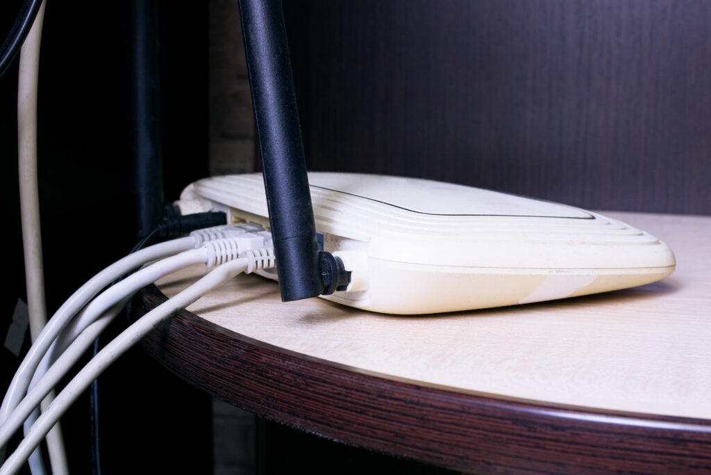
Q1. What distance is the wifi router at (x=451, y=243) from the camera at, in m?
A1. 0.293

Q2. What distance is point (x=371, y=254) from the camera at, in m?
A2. 0.292

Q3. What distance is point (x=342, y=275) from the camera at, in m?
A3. 0.293

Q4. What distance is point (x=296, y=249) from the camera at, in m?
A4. 0.284

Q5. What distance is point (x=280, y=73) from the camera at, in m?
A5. 0.286

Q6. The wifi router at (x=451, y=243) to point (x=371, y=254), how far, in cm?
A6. 3.0

